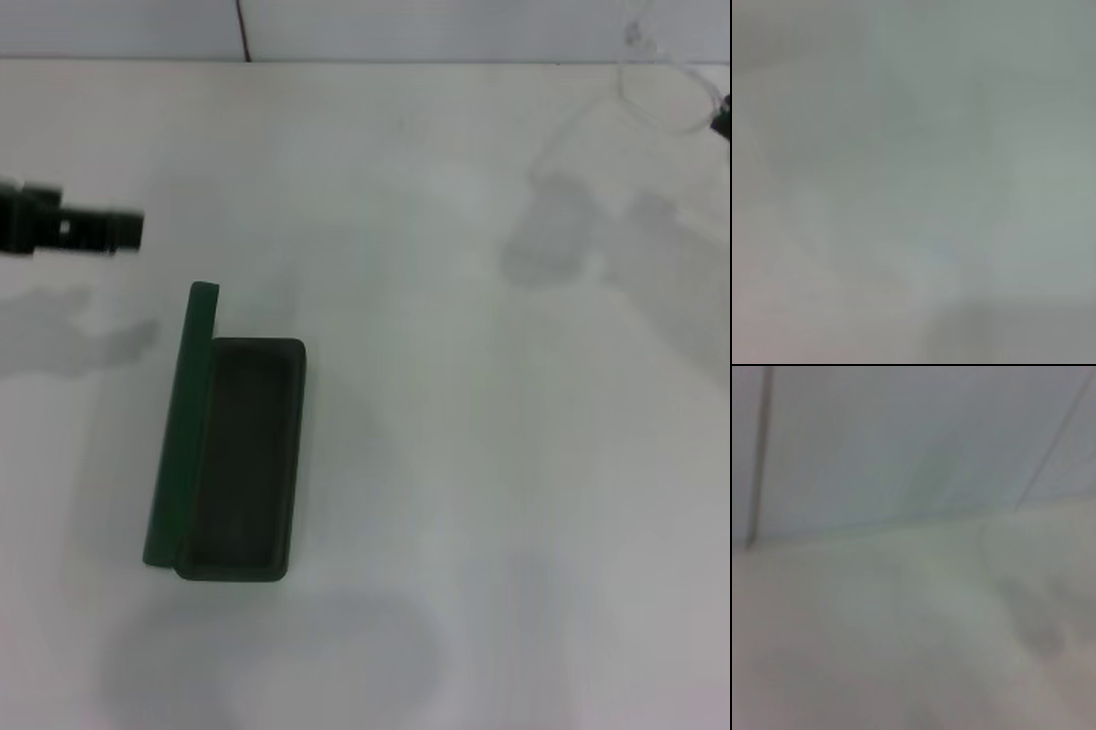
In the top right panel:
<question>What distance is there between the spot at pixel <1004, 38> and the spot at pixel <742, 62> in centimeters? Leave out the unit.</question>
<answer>13.7</answer>
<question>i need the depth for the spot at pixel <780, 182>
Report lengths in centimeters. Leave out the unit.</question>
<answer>35.9</answer>
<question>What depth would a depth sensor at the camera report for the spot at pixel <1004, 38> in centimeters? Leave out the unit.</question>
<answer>42.7</answer>
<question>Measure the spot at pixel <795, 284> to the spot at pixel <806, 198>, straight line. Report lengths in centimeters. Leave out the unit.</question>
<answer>4.0</answer>
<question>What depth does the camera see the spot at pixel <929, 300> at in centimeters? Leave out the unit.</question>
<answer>34.9</answer>
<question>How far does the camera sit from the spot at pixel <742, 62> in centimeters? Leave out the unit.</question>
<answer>38.3</answer>
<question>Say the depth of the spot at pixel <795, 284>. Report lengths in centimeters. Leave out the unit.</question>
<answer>33.9</answer>
